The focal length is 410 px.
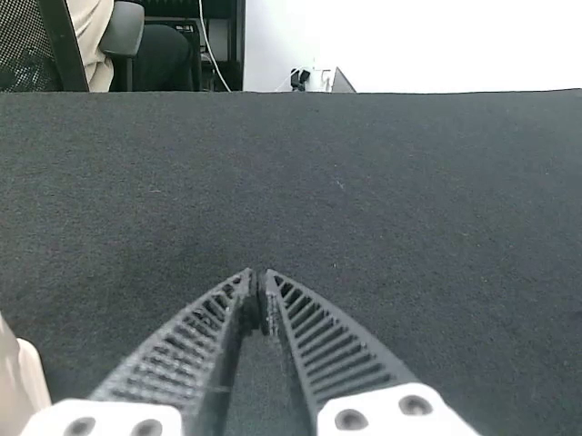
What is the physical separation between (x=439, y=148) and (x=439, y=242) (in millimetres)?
137

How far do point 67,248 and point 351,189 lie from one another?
0.231 m

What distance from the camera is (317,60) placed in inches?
60.91

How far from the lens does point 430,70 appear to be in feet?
4.045

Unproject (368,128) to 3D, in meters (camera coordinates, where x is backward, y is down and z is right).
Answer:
(-0.447, -0.090, 0.089)

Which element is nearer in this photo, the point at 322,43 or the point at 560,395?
the point at 560,395

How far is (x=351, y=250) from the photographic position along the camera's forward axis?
317 mm

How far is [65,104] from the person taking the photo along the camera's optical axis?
1.407ft

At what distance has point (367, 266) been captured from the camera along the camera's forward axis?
12.03 inches

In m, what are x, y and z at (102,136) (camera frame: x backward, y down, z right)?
(-0.395, -0.072, -0.175)

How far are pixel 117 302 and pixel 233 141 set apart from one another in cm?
19.9

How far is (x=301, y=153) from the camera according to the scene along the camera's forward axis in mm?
401

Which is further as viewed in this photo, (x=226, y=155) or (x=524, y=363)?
(x=226, y=155)

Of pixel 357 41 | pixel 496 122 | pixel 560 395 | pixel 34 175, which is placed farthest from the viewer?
pixel 357 41

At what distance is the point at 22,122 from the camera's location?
40.0 cm

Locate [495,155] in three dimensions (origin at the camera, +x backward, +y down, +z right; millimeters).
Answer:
(-427, -58, 215)

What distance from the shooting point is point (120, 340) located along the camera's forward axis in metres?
0.250

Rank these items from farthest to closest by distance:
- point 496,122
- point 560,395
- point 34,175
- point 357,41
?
point 357,41, point 496,122, point 34,175, point 560,395

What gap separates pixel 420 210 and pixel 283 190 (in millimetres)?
120

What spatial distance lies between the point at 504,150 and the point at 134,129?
38.1cm

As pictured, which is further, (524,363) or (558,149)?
(558,149)

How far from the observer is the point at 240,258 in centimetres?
30.2

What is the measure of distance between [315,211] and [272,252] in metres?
0.059
